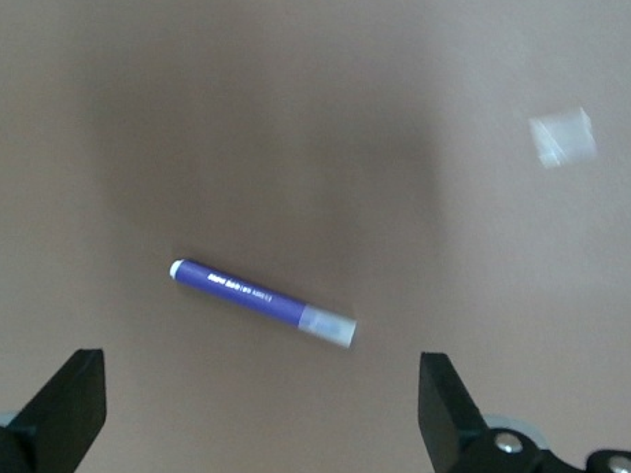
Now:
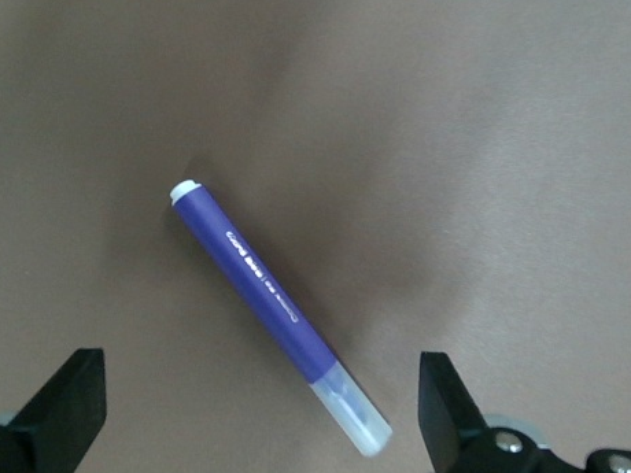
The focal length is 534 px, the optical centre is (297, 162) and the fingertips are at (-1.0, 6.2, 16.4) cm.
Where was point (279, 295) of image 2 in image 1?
[255, 291]
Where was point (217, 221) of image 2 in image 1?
[200, 273]
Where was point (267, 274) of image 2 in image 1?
[245, 284]
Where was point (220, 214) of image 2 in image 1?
[202, 269]
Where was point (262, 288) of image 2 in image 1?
[240, 293]
